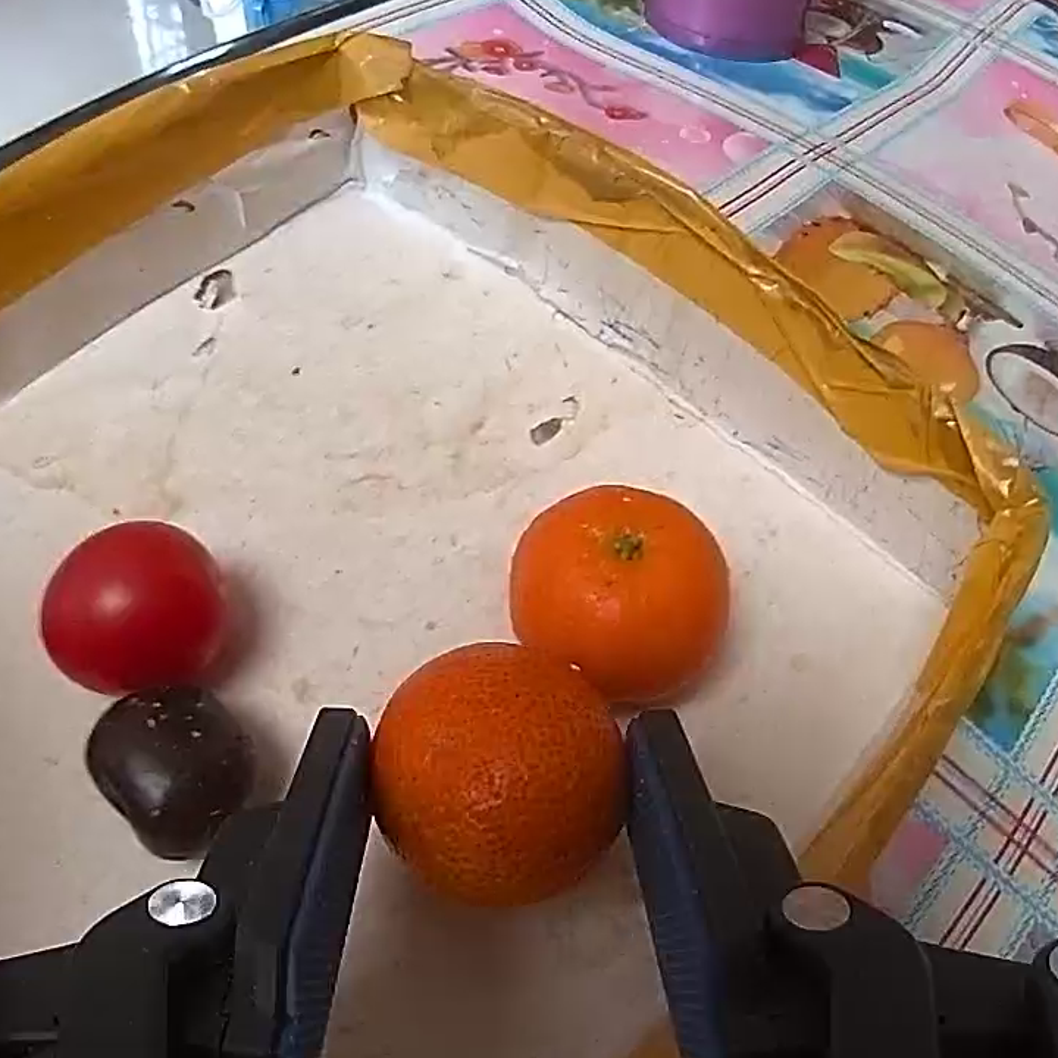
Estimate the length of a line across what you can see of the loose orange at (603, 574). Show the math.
Actual size ≈ 3.5 cm
Edge pixels: (527, 526), (719, 649)
Size in the image = √((719 − 527)² + (649 − 526)²) = 228 px
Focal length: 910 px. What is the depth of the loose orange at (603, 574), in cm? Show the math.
Depth = focal length × actual size ÷ size in the image = 910 × 3.5 ÷ 228 = 14.0 cm
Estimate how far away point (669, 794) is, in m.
0.097
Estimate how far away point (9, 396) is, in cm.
18.4
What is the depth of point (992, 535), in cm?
13.0
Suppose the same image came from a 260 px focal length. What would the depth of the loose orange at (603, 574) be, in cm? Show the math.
Depth = focal length × actual size ÷ size in the image = 260 × 3.5 ÷ 228 = 4.0 cm
